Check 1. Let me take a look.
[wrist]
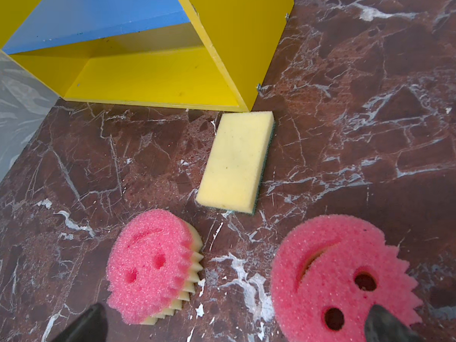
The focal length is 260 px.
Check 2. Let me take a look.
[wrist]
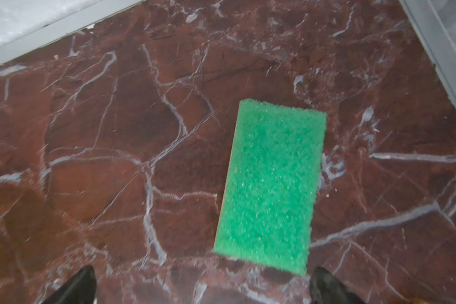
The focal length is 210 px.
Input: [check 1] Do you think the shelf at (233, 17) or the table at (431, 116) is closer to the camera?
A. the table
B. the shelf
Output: A
